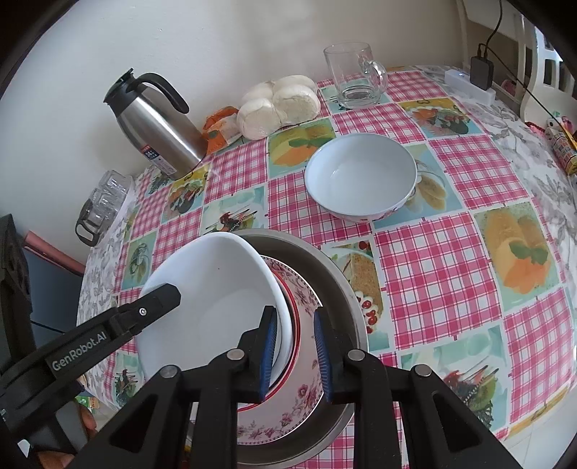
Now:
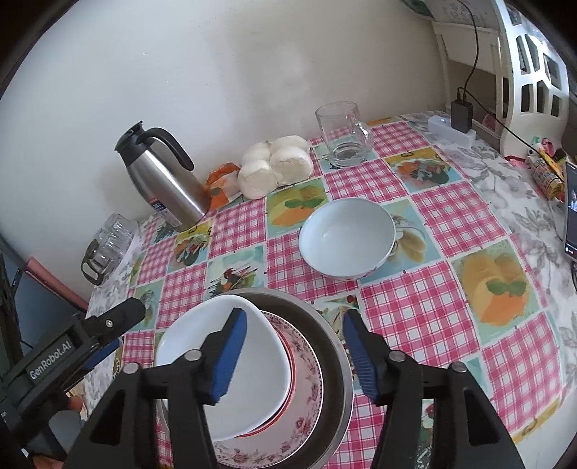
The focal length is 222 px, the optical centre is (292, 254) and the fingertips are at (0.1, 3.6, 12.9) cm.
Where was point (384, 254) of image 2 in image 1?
[404, 195]
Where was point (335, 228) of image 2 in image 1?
[347, 164]
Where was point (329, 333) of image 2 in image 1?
[340, 282]
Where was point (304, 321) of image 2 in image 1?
[311, 268]
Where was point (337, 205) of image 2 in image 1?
[349, 139]
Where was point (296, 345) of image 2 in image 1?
[301, 296]
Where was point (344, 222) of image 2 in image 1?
[357, 158]
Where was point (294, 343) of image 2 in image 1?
[298, 294]
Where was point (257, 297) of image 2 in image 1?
[256, 240]
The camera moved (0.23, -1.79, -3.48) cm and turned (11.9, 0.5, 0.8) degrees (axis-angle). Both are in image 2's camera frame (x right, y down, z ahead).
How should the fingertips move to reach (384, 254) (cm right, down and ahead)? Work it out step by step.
Same point in image 1: (404, 195)
Lens distortion: too large to triangulate
Estimated depth ≈ 21.7 cm
Right of the camera ≈ 9.6 cm
Down from the camera ≈ 0.0 cm
Offset = (right, down, depth) - fingertips = (9.6, 0.0, 21.7) - (0.1, 3.6, 12.9) = (9.5, -3.6, 8.8) cm
Between the fingers? no
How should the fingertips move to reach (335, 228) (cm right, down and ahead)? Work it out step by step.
Same point in image 1: (347, 164)
Lens distortion: too large to triangulate
Estimated depth ≈ 28.6 cm
Right of the camera ≈ 5.7 cm
Down from the camera ≈ -3.4 cm
Offset = (right, down, depth) - fingertips = (5.7, -3.4, 28.6) - (0.1, 3.6, 12.9) = (5.6, -7.0, 15.7) cm
Between the fingers? no
